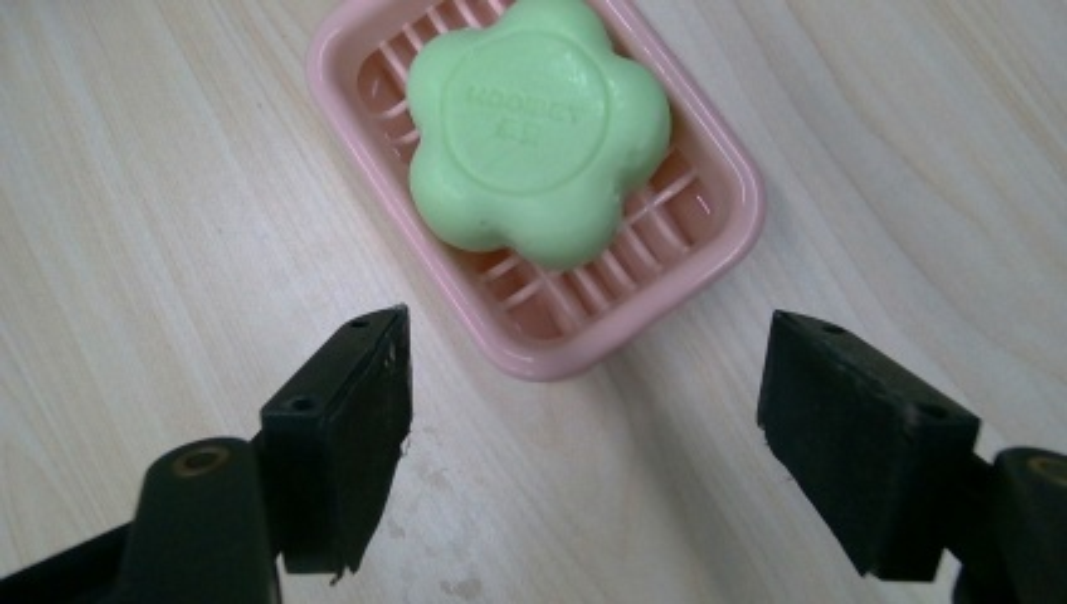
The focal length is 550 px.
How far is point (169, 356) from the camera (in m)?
0.186
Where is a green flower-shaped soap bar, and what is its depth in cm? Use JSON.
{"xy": [542, 114], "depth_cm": 12.3}
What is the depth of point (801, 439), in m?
0.086
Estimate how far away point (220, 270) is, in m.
0.186
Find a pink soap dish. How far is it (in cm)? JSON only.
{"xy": [547, 320], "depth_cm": 15.9}
